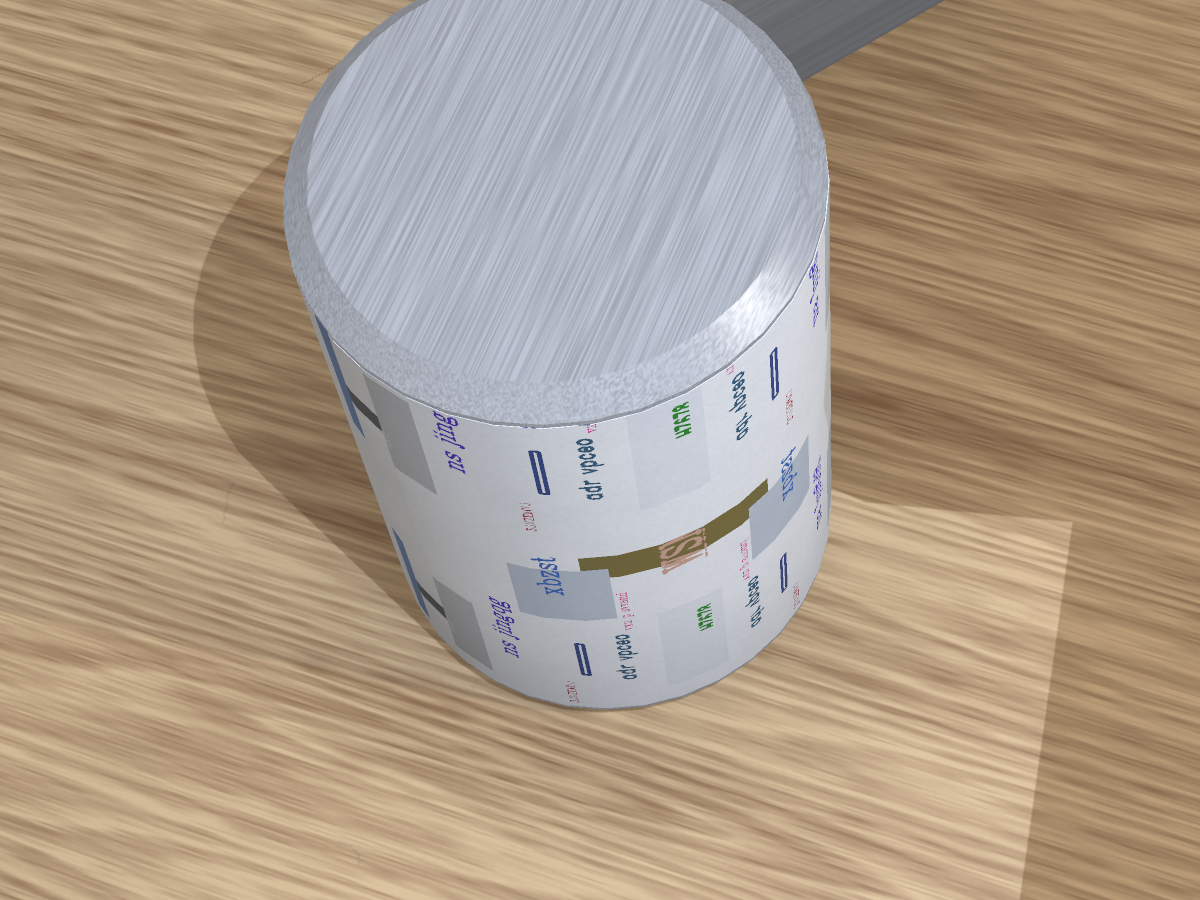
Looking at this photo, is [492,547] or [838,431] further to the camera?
[838,431]

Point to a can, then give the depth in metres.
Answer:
(579, 330), 0.335 metres

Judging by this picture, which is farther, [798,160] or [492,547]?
[492,547]

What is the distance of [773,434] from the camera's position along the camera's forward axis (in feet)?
1.198

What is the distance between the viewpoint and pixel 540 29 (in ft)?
1.172

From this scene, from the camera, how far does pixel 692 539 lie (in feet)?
1.227

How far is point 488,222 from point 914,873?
136mm

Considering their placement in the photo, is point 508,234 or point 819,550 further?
point 819,550

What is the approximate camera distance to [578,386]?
33.2 cm

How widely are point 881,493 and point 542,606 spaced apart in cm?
8.0

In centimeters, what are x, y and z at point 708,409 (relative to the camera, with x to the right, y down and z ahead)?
(1.4, -0.5, 34.3)

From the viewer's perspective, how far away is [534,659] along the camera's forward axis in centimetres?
41.0

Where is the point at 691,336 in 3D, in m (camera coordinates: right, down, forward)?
(0.012, -0.015, 0.333)

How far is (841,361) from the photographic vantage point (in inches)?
17.91

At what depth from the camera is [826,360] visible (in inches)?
14.94

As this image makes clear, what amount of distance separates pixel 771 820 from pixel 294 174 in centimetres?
13.6

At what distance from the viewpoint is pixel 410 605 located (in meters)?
0.441

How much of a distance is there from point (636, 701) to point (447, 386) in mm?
103
